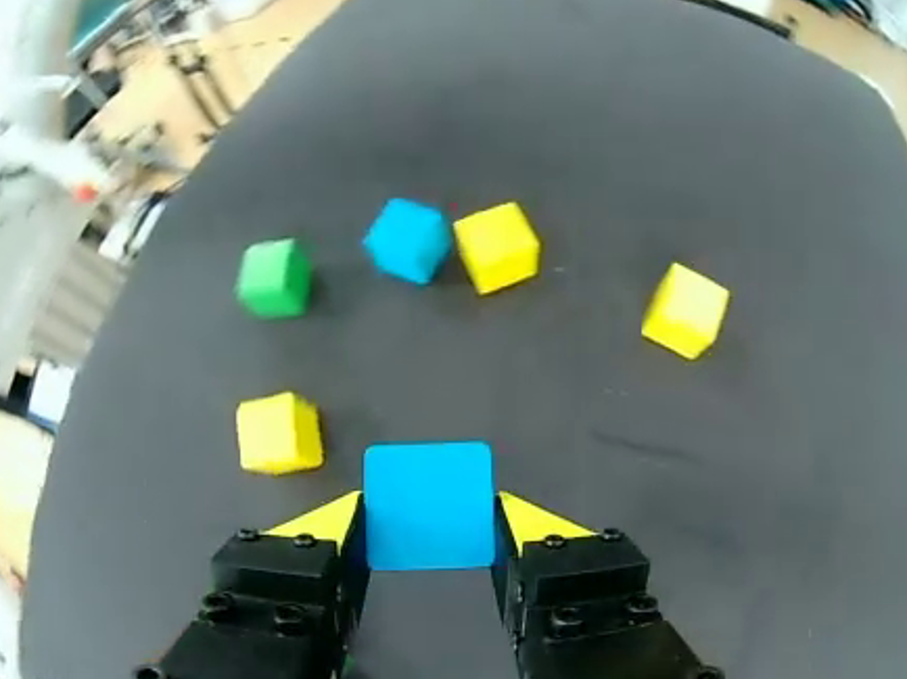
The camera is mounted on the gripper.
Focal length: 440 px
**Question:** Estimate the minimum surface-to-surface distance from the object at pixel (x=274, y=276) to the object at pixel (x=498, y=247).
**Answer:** about 0.09 meters

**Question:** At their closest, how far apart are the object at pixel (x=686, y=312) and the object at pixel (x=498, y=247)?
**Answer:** about 0.06 meters

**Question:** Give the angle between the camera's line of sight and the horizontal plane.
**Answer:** about 68 degrees

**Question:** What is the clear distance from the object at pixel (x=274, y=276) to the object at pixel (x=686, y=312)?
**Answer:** about 0.18 meters

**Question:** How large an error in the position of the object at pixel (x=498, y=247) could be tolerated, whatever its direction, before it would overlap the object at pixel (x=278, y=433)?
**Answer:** about 0.10 meters

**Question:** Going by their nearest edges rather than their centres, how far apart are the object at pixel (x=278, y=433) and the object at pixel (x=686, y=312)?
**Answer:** about 0.17 meters

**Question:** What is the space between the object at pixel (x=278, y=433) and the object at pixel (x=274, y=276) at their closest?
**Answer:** about 0.05 meters

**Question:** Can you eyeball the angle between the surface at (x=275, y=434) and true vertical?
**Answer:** about 88 degrees

